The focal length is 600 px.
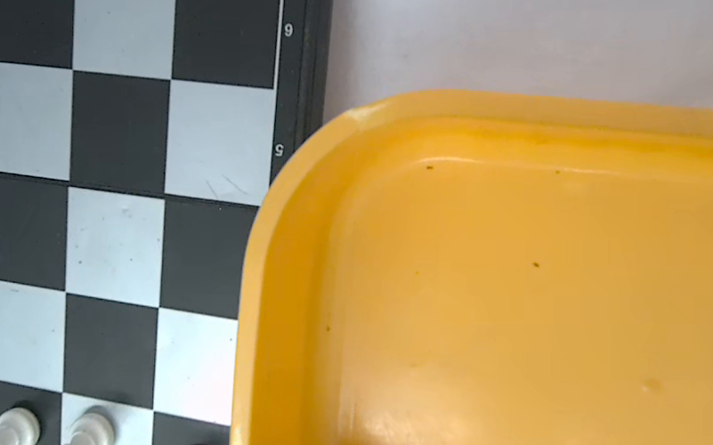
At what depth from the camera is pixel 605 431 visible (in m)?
0.21

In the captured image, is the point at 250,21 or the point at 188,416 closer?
the point at 250,21

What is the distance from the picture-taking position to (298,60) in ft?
0.61

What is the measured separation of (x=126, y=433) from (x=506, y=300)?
5.56 inches

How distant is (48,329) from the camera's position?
0.21 m

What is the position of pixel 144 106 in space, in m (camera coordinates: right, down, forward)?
(-0.071, -0.037, 0.195)

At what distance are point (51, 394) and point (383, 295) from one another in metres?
0.13

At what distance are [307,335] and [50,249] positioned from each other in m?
0.10

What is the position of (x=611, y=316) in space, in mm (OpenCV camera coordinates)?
(83, 28, 201)

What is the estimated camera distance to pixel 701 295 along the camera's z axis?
0.642 feet

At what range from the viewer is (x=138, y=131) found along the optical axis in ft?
0.65

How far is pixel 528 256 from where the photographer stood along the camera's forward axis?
20.2 cm

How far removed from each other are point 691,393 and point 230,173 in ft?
0.54

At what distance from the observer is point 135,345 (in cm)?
20.8

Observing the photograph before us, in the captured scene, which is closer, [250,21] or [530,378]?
[250,21]

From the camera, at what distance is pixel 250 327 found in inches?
5.99

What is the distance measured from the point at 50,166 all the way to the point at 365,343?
0.409 ft

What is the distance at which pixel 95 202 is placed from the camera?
0.665ft

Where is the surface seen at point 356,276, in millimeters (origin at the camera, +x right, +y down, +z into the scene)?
(-1, 17, 211)

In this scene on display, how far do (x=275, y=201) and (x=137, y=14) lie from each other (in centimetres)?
9.0
